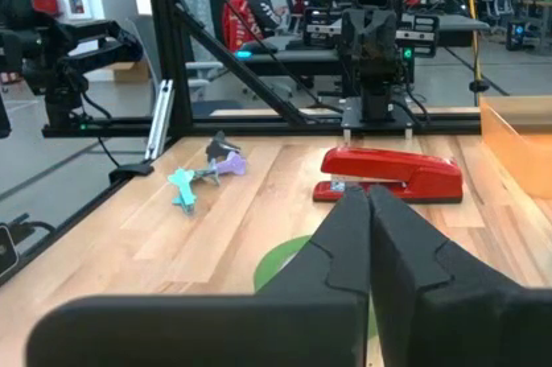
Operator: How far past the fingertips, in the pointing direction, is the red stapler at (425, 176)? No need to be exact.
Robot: 37 centimetres
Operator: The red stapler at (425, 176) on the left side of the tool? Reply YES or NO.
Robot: NO
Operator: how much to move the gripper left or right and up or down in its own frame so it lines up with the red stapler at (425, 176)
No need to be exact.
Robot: right 11 centimetres; down 17 centimetres
